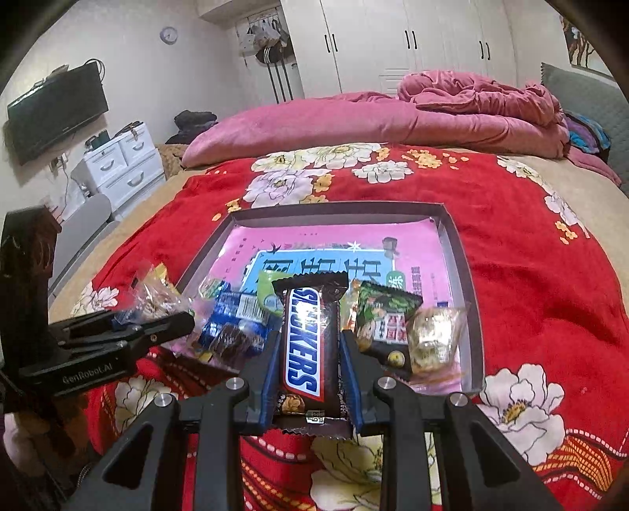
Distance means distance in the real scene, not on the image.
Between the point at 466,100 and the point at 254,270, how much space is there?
724 mm

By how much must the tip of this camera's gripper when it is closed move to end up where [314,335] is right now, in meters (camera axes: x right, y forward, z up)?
(0.000, -0.022, 0.009)

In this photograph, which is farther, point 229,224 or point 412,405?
point 229,224

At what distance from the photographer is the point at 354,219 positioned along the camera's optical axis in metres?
0.304

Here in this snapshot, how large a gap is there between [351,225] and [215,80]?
2.949 meters

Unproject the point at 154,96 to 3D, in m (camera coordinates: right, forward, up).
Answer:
(-1.377, 1.328, 1.563)

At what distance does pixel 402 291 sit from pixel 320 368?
0.348 ft

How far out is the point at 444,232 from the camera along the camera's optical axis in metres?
0.249

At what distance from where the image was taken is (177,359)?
212 millimetres

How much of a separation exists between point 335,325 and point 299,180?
346 millimetres

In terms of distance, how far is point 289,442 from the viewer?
14.7cm

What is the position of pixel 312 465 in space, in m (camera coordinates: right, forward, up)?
(0.001, 0.132, -0.134)

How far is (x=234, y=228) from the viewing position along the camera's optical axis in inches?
13.50

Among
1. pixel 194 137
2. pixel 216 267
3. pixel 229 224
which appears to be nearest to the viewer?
pixel 216 267

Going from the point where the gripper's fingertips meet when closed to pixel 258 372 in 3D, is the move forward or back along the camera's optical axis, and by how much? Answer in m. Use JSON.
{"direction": "back", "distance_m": 0.043}

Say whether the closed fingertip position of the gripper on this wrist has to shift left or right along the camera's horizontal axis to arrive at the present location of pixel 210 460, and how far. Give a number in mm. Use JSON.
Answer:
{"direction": "left", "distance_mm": 27}

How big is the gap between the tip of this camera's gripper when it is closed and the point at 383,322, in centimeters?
5.1

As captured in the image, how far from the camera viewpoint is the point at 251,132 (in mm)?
601

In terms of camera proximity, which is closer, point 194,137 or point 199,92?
point 194,137

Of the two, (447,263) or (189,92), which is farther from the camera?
(189,92)

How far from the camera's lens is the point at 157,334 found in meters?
0.136

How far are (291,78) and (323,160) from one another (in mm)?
2954

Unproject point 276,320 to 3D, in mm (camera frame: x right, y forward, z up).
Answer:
(-30, 201, -38)

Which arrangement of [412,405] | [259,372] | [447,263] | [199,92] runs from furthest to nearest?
[199,92] > [447,263] > [259,372] > [412,405]

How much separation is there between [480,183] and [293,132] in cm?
47.7

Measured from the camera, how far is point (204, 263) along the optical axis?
0.293 metres

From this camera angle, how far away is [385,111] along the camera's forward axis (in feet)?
1.738
